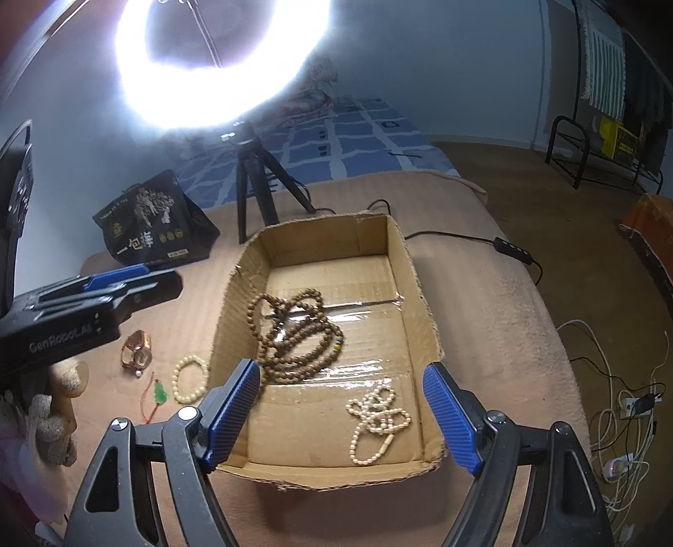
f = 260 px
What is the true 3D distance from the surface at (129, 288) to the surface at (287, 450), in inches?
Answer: approximately 7.0 in
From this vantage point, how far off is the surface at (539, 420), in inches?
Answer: approximately 6.7 in
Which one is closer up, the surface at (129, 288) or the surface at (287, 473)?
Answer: the surface at (129, 288)
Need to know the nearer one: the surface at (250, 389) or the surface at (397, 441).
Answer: the surface at (250, 389)
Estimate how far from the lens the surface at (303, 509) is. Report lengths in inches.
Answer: approximately 6.4 in
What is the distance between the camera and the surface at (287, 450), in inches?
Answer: approximately 7.5 in
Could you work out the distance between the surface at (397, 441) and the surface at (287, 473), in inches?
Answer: approximately 3.7 in
